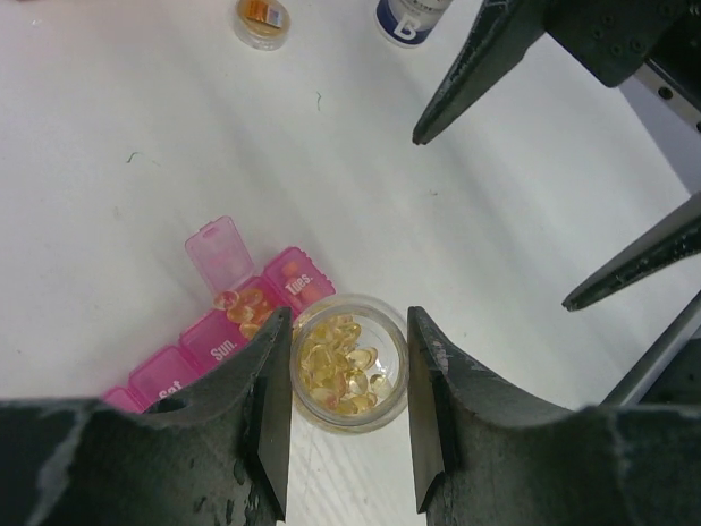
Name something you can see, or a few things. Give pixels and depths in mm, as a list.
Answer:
- magenta plastic strip box (208,342): 224 mm

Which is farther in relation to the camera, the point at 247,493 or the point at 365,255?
the point at 365,255

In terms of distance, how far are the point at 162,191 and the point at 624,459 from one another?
27.2 cm

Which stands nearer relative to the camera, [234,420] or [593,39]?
[234,420]

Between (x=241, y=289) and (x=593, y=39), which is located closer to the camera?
(x=593, y=39)

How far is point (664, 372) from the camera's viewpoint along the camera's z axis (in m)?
0.369

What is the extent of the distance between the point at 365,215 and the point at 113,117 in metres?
0.168

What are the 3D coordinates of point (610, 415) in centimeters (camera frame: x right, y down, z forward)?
(2.0, 1.2, 3.4)

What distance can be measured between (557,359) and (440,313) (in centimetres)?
10.8

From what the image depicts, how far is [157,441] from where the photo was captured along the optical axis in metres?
0.044

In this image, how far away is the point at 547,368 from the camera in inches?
12.97

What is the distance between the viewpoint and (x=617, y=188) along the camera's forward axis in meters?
0.429

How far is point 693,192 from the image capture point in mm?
480

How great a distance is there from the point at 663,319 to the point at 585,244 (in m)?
0.104

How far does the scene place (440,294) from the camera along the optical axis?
0.314m

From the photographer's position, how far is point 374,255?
303 mm

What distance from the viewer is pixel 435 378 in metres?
0.088

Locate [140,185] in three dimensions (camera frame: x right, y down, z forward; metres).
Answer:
(-0.123, -0.045, 0.259)
